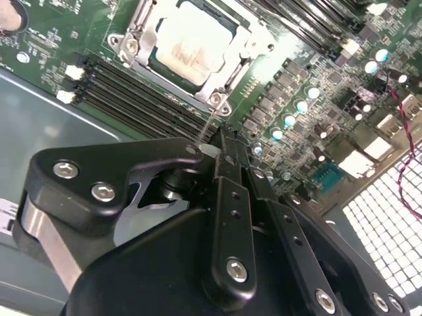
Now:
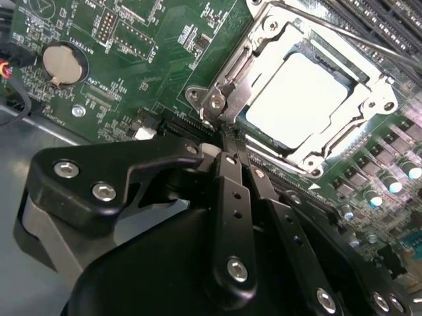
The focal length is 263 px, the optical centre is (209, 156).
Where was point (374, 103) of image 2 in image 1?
[255, 43]
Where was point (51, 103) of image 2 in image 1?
[0, 51]
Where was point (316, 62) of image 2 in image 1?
[204, 10]
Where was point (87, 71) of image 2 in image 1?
[27, 21]
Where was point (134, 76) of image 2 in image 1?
[65, 25]
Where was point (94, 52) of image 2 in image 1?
[31, 5]
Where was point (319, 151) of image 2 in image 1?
[222, 89]
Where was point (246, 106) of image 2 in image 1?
[155, 47]
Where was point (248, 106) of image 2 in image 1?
[156, 47]
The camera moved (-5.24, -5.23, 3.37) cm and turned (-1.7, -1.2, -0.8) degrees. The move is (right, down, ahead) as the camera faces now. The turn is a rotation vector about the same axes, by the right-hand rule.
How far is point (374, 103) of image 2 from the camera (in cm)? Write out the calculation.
In image 1: (255, 43)
Lens distortion: small
With the camera's turn undone = (255, 43) rotated by (1.7, 1.2, 0.8) degrees = (263, 34)
Parallax in x = 263 − 374 = -111 px
Pixels from centre = 263 − 209 = 54 px
Depth = (focal length × move right − pixels from centre × move ahead) ÷ parallax = (263 × (-5.24) − 54 × 3.37) ÷ (-111) = (-1378.12 − 181.98) ÷ (-111) = -1560.1 ÷ (-111) = 14.1 cm
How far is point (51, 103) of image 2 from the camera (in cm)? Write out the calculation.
In image 1: (0, 51)
Lens distortion: small
With the camera's turn undone = (0, 51) rotated by (1.7, 1.2, 0.8) degrees = (8, 41)
Parallax in y = 41 − 103 = -62 px
Pixels from centre = 41 − 156 = -115 px
Depth = (focal length × move down − pixels from centre × move ahead) ÷ parallax = (263 × (-5.23) − (-115) × 3.37) ÷ (-62) = (-1375.49 − (-387.55)) ÷ (-62) = -987.94 ÷ (-62) = 15.9 cm
